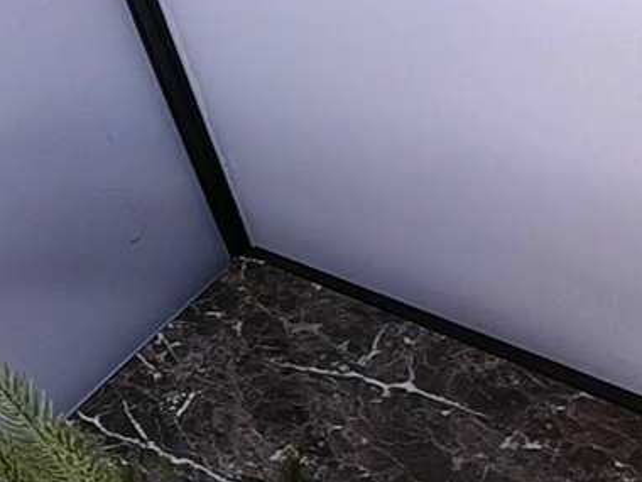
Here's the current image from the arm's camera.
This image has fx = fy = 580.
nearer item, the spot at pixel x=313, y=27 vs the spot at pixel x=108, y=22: the spot at pixel x=313, y=27
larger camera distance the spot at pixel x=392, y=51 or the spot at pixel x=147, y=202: the spot at pixel x=147, y=202
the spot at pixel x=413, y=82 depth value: 540 mm
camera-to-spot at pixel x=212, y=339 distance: 770 mm
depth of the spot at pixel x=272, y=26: 605 mm
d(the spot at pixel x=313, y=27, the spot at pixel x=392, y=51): 95 mm
